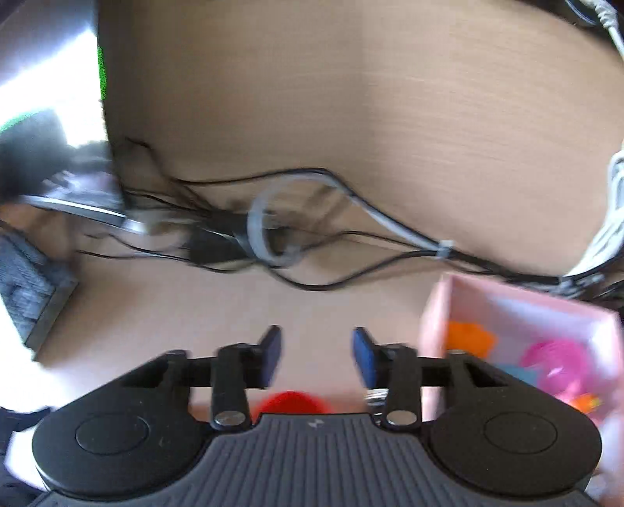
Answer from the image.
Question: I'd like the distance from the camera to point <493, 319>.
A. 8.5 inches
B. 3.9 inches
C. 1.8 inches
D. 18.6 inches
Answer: A

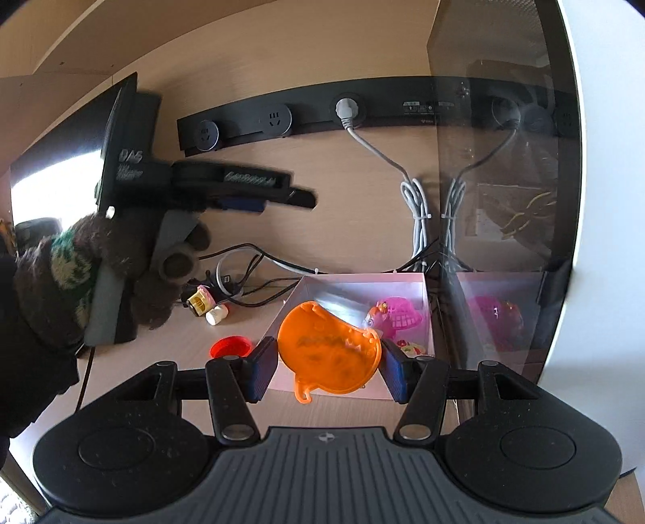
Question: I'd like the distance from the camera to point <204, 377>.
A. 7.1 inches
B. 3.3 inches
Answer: B

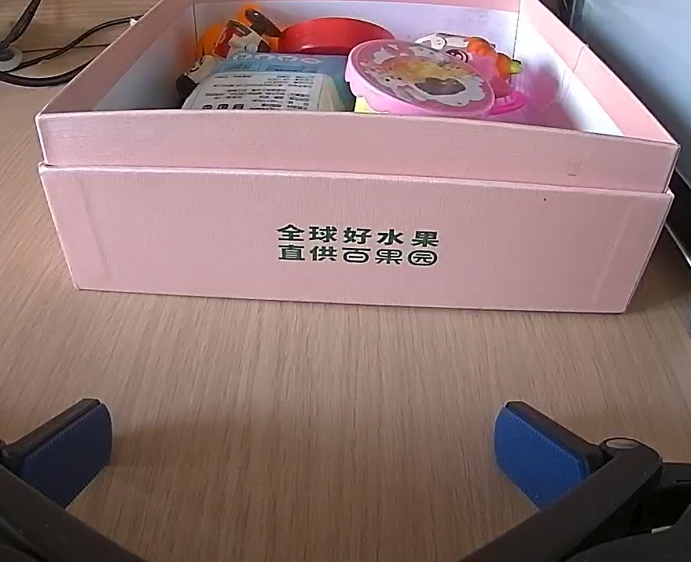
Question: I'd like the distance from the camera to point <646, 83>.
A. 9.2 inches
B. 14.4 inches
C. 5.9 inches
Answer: A

